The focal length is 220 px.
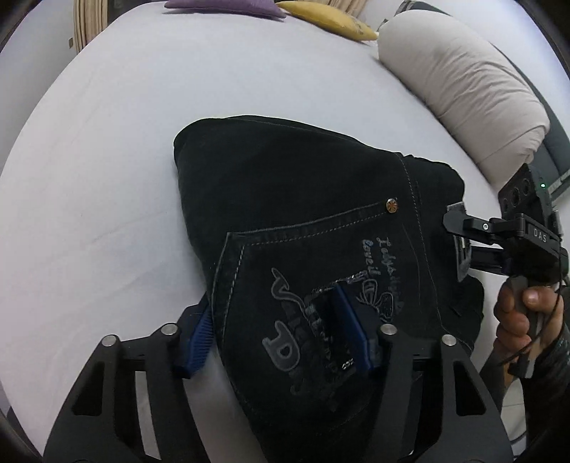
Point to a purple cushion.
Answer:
[224,4]

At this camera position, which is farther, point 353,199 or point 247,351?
point 353,199

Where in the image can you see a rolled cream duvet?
[462, 78]

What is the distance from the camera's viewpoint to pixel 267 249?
10.2 cm

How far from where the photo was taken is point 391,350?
0.184 ft

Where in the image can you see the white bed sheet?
(107, 149)

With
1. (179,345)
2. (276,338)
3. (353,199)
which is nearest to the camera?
(179,345)

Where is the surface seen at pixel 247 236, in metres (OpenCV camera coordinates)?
(-0.016, 0.003, 0.103)

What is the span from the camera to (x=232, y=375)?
0.081 meters

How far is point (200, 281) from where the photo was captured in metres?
0.121

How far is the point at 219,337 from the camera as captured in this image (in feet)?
0.276

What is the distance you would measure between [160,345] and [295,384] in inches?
2.43

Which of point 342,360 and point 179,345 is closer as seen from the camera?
point 179,345

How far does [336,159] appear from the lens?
12.8 centimetres

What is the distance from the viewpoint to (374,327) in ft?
0.238

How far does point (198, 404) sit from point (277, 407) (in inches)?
1.96

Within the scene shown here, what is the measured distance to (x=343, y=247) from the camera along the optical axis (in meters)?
0.117

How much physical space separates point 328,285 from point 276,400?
0.063 metres

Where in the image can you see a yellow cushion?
[324,17]

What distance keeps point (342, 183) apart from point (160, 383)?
0.128 m

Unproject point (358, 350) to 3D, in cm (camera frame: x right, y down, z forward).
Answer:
(2.7, 4.3, 6.6)
